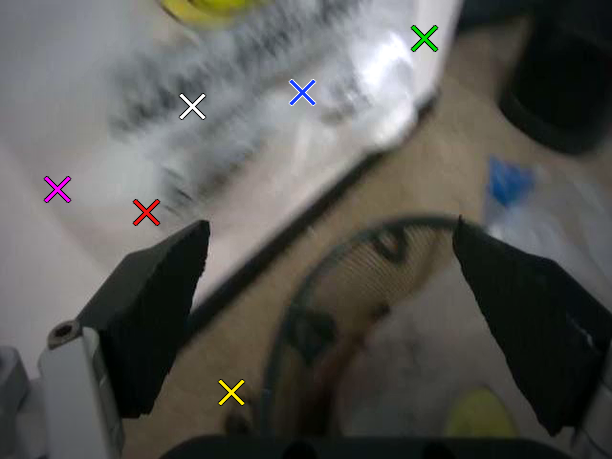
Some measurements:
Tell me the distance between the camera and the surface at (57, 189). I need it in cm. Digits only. 19.6
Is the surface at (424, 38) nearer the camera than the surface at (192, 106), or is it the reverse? surface at (192, 106)
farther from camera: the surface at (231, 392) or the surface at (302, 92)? surface at (231, 392)
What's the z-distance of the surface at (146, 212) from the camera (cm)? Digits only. 23.9
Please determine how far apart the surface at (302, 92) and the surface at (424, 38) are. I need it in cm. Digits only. 39.9
